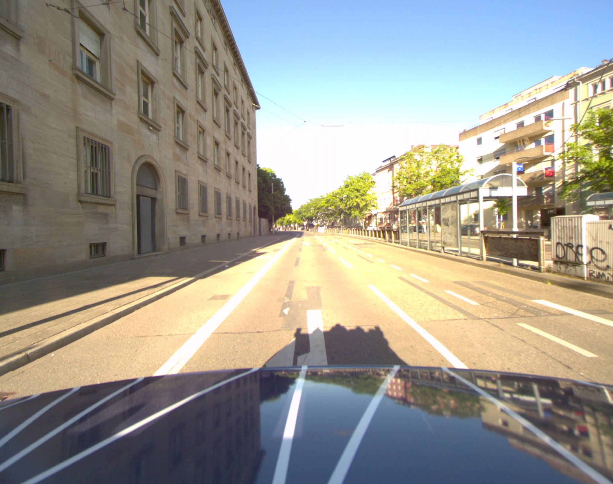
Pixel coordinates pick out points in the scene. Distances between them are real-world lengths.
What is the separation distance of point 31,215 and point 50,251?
1169 mm

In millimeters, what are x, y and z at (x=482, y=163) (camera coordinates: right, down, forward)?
(25307, -11336, 38889)

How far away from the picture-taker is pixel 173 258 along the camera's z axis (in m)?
13.5

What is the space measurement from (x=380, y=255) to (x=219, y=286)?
9107 millimetres

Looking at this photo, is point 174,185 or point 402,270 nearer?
point 402,270

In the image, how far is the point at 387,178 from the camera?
64.4m

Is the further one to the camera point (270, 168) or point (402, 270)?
point (270, 168)

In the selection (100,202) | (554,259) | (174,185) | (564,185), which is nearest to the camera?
(554,259)

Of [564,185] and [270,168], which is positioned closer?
[564,185]

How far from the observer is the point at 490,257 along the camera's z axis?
9.20 meters

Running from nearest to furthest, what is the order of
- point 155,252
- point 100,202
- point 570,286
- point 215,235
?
point 570,286 < point 100,202 < point 155,252 < point 215,235

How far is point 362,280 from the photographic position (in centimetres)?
825

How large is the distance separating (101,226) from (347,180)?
201 feet

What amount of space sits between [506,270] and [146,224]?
14.5 meters

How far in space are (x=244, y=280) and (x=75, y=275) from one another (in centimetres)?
540

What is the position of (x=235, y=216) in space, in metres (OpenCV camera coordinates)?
(-7.45, -2.71, 28.18)

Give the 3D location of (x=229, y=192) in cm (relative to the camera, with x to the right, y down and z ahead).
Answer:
(-749, -481, 2593)

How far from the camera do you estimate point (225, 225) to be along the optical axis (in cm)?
2461

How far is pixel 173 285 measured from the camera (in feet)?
25.6

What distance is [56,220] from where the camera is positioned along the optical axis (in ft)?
26.4

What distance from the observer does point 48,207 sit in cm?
781

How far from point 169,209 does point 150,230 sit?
185 centimetres

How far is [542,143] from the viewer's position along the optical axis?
102 feet
